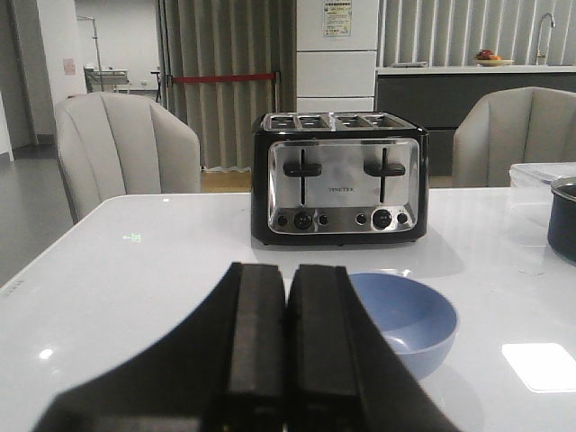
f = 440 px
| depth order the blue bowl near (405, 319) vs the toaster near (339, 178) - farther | toaster |
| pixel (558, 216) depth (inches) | 25 |
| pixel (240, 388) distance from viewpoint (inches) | 3 |
